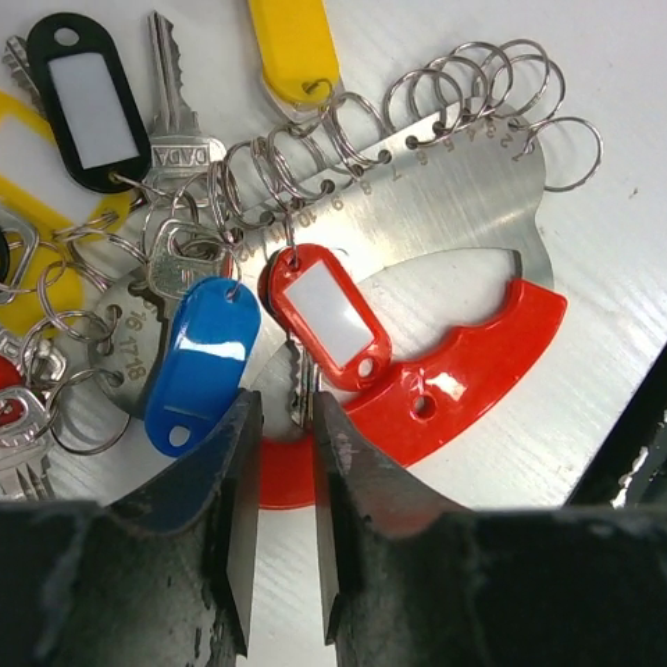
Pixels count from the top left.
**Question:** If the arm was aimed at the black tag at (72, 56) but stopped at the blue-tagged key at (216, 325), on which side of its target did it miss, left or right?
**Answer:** Right

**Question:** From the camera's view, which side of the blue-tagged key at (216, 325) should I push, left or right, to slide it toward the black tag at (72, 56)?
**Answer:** Right

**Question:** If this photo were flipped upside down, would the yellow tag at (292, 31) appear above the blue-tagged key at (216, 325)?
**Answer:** No

